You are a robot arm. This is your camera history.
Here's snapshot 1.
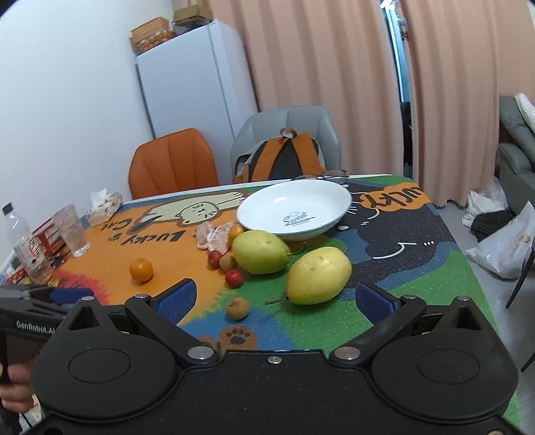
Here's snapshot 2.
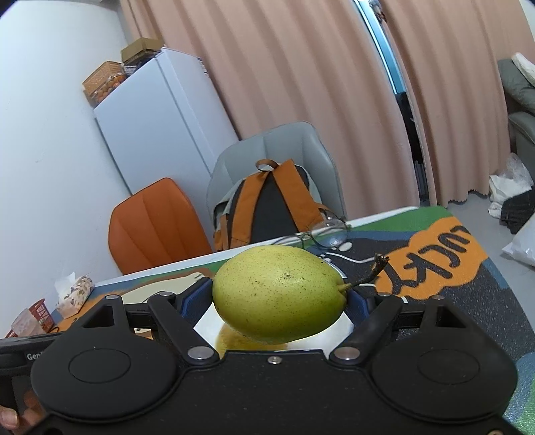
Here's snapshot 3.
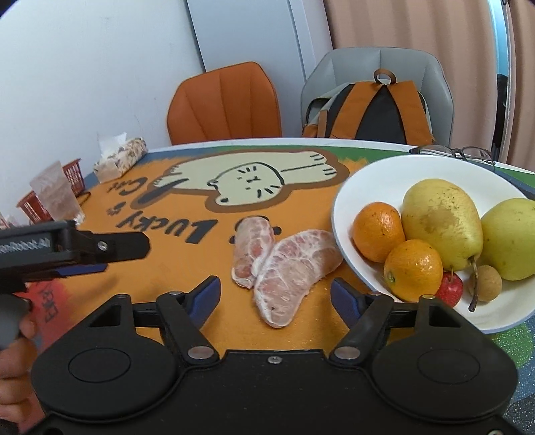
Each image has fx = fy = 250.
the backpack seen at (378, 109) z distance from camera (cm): 54.8
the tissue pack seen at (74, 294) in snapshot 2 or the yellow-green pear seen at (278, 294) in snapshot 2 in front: yellow-green pear
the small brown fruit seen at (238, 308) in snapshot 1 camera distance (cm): 27.4
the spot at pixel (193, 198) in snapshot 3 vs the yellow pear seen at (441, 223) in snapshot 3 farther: spot at pixel (193, 198) in snapshot 3
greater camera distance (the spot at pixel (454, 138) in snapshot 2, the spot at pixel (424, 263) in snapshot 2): spot at pixel (454, 138) in snapshot 2
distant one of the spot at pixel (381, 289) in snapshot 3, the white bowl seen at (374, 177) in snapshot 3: white bowl seen at (374, 177) in snapshot 3
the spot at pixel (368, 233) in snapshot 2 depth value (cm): 35.6
